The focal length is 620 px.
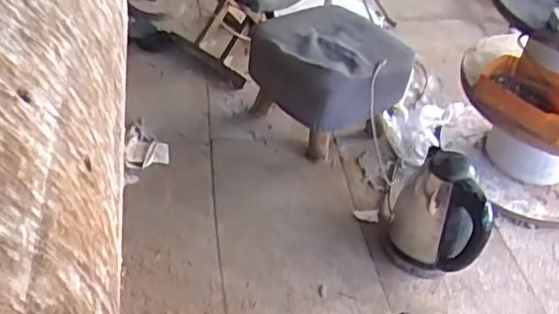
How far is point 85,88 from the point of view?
0.62m

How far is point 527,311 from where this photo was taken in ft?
3.80

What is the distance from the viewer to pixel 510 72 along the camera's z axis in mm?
1288

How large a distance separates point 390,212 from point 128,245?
0.52 metres

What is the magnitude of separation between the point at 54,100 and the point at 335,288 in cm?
74.0

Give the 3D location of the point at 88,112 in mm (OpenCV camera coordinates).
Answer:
(-184, -43, 594)

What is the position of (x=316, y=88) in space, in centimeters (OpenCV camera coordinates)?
(7.6, -13.9, 125.9)

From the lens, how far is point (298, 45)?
52.21 inches

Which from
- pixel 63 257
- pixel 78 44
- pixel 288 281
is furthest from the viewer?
pixel 288 281

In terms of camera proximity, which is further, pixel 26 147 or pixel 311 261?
pixel 311 261

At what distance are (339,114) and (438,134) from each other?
30.5 centimetres

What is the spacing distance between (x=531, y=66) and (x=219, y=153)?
686 millimetres

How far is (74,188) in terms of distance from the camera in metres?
0.51

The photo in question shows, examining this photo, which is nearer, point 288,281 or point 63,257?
point 63,257

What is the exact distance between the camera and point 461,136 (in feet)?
4.89

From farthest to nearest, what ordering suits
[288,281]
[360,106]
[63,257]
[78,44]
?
1. [360,106]
2. [288,281]
3. [78,44]
4. [63,257]

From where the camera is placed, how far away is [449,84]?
165.4cm

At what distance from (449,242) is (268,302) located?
1.117ft

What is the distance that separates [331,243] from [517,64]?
1.755 ft

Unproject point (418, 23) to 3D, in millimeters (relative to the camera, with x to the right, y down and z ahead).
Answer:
(416, -400, 1852)

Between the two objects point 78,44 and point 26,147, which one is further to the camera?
point 78,44

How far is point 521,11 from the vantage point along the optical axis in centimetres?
114.4

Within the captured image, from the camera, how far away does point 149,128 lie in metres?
1.40
